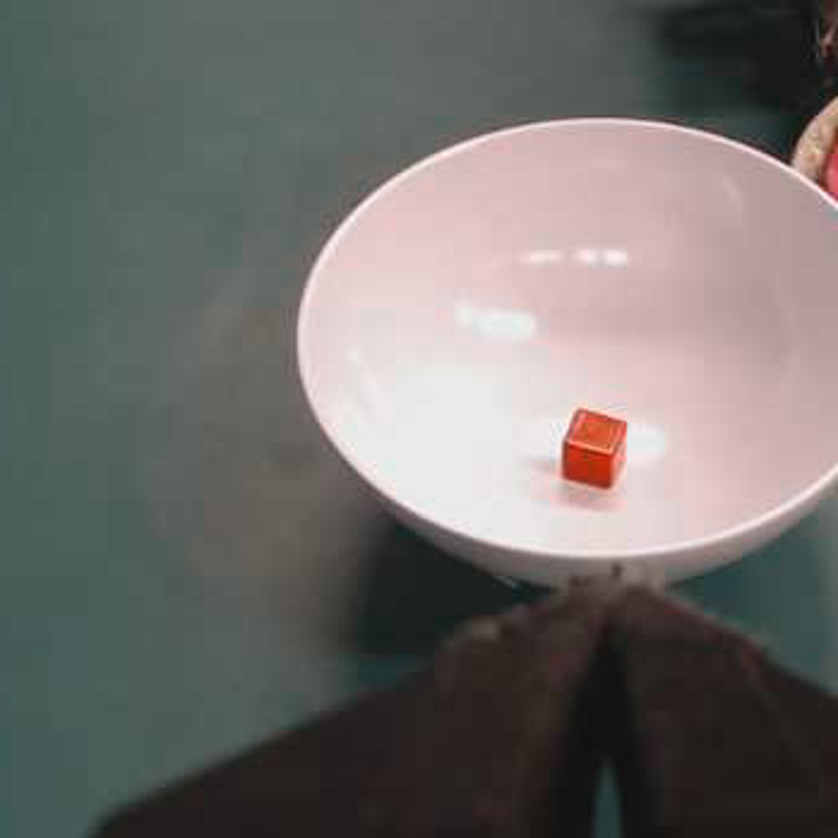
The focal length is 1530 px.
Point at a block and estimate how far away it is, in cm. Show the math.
Position in the image: (591, 447)
Edges: (584, 484), (604, 414)
Size in the image = sqrt((604 - 584)^2 + (484 - 414)^2) = 73 px
True size: about 2.0 cm
Depth = focal length * true size / size in the image = 1530 * 2.0 / 73 = 41.9 cm
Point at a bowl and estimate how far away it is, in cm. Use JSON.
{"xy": [414, 265], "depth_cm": 41.9}
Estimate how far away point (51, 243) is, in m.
0.489
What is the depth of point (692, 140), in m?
0.422
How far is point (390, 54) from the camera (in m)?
0.546
